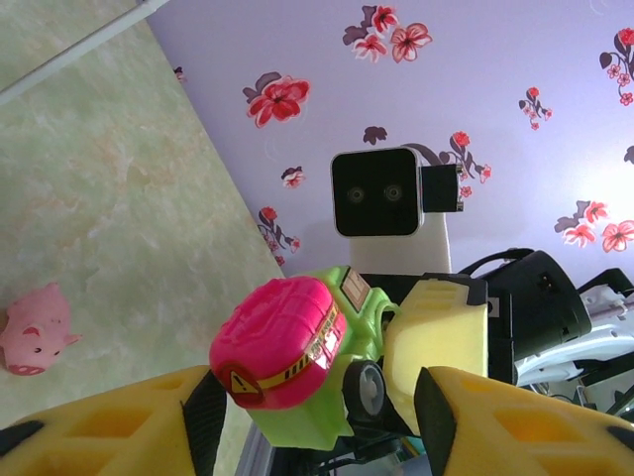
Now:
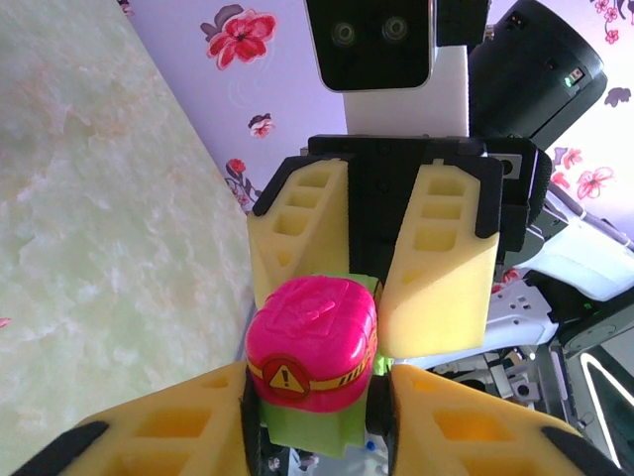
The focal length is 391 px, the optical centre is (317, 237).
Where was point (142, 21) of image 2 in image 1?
[192, 86]
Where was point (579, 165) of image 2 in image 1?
[602, 218]
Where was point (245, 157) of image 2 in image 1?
[276, 206]
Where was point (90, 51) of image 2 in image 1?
[150, 112]
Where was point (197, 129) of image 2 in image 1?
[234, 179]
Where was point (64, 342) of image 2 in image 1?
[117, 364]
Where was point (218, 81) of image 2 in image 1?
[255, 138]
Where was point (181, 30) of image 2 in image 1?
[226, 93]
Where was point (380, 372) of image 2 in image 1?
moved
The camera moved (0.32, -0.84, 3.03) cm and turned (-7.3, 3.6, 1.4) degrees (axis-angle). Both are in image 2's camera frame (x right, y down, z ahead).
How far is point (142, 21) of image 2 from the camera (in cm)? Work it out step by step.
Same point in image 1: (192, 86)
Lens distortion: small
Without the rotation = (192, 86) rotated by (7.3, -3.6, -1.4) degrees = (151, 25)
Parallax in x = 151 - 142 = 9 px, too small to triangulate
Depth ~ 60.2 cm
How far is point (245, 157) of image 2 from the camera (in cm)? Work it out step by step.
Same point in image 1: (276, 206)
Lens distortion: small
Without the rotation = (276, 206) rotated by (7.3, -3.6, -1.4) degrees = (249, 156)
Parallax in x = 249 - 245 = 4 px, too small to triangulate
Depth ~ 68.5 cm
